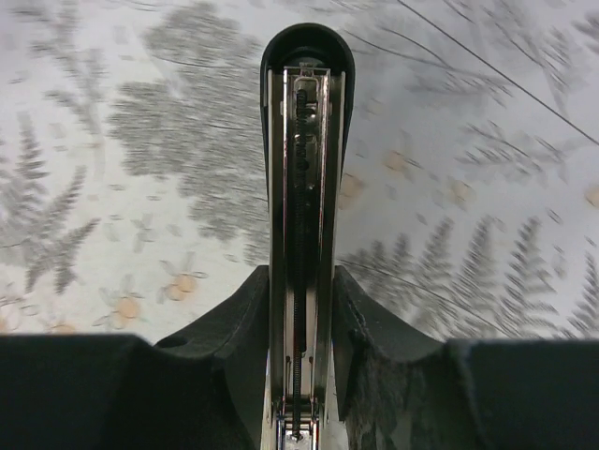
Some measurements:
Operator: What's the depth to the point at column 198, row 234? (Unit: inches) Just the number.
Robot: 7.3
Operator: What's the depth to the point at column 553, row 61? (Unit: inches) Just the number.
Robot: 6.1
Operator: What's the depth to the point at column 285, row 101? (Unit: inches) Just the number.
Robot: 4.1
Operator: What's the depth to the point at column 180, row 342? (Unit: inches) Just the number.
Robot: 2.8
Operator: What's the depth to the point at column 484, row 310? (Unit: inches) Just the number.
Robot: 6.6
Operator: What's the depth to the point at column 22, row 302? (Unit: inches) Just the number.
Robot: 8.0
